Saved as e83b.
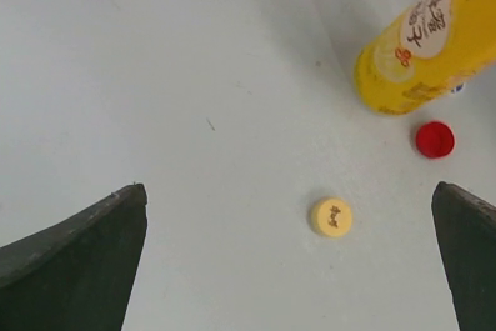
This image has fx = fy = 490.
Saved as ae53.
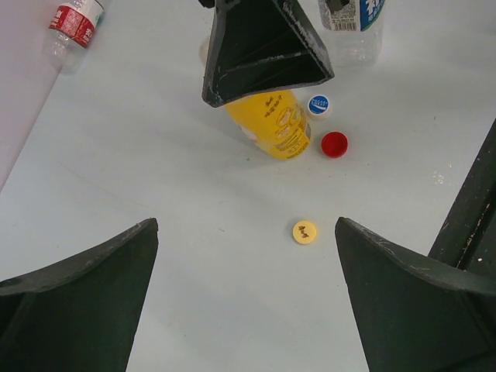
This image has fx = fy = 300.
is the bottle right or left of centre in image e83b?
right
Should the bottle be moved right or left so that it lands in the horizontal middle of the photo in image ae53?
left
